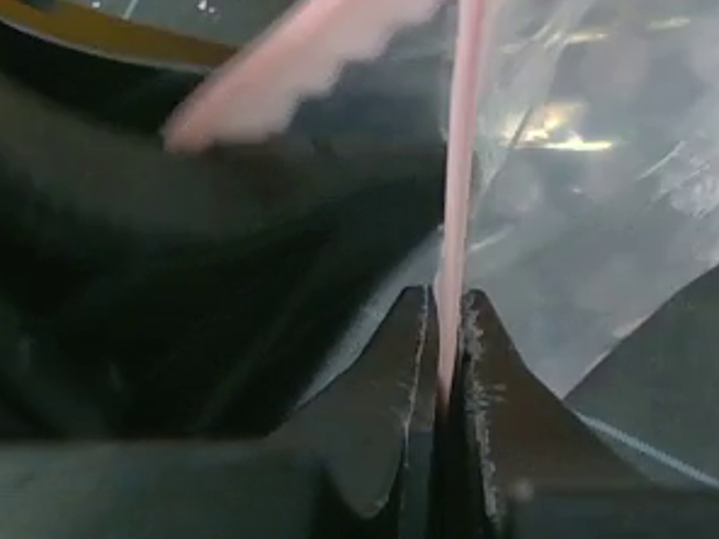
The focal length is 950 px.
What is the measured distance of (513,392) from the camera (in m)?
0.099

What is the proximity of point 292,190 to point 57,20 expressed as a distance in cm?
3.9

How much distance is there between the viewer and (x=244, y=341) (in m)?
0.134

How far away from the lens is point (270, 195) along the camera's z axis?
0.123 m

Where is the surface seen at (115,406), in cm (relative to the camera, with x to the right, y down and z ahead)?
(-2.8, 1.6, 11.5)

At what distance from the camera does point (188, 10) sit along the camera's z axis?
1.366 feet

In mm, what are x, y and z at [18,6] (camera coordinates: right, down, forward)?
(-43, -34, 124)

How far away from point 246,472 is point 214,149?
91mm

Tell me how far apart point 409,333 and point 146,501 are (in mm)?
84

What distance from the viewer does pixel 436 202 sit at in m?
0.158

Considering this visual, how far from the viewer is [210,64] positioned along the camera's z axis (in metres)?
0.143

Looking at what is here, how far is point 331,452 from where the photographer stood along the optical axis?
83mm

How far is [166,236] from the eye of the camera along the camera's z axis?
0.100 metres

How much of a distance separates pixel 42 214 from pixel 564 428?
0.168 ft

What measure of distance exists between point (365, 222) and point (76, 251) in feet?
0.194

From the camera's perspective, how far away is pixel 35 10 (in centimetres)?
12.6

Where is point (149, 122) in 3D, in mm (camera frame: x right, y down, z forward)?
(-28, -20, 131)
